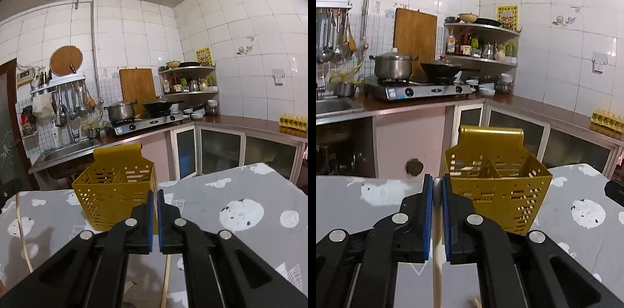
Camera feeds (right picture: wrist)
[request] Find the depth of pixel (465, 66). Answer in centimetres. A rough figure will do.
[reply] 195
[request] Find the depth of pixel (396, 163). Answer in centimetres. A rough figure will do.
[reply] 115
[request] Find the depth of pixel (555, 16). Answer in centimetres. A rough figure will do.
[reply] 142
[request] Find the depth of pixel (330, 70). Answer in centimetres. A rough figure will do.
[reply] 100
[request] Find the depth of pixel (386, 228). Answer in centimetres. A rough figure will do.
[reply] 7
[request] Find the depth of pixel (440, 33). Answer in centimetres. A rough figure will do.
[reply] 162
